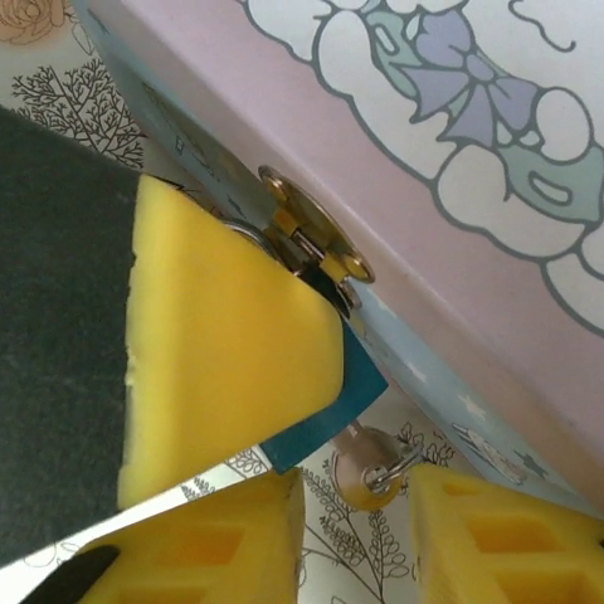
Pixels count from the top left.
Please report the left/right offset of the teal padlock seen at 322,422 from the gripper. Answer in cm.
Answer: Something like 0.6 centimeters to the left.
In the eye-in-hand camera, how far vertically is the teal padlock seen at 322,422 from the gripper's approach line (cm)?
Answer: Just 2.1 centimeters up.
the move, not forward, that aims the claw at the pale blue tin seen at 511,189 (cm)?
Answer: That's 2.0 centimeters to the right and 5.8 centimeters up.
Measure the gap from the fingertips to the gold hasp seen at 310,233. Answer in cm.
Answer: That's about 5.0 centimeters.
